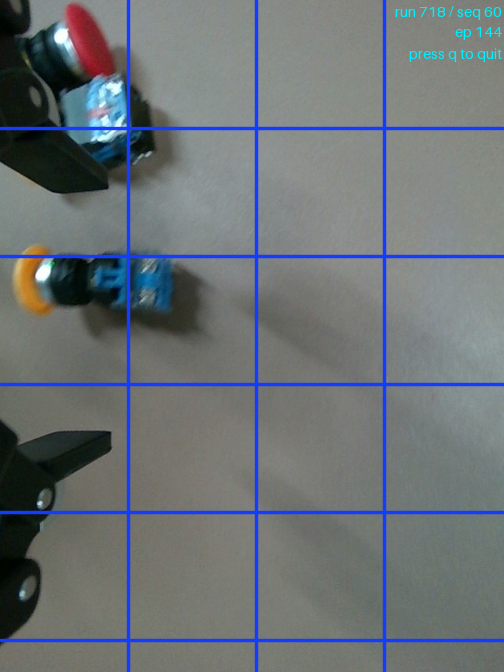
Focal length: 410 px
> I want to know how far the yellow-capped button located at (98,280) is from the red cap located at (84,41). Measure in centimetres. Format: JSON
{"result_cm": 14.4}
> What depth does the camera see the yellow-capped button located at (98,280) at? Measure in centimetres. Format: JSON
{"result_cm": 20.9}
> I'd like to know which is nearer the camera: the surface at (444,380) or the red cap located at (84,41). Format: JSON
{"result": "surface at (444,380)"}
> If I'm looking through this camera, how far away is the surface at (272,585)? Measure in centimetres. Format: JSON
{"result_cm": 21.5}
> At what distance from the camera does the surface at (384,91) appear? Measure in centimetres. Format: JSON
{"result_cm": 20.1}
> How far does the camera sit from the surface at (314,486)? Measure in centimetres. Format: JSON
{"result_cm": 20.9}
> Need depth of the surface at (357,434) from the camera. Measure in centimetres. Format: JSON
{"result_cm": 20.2}
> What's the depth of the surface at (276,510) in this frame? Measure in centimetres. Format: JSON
{"result_cm": 21.5}
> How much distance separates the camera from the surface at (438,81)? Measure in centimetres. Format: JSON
{"result_cm": 19.4}
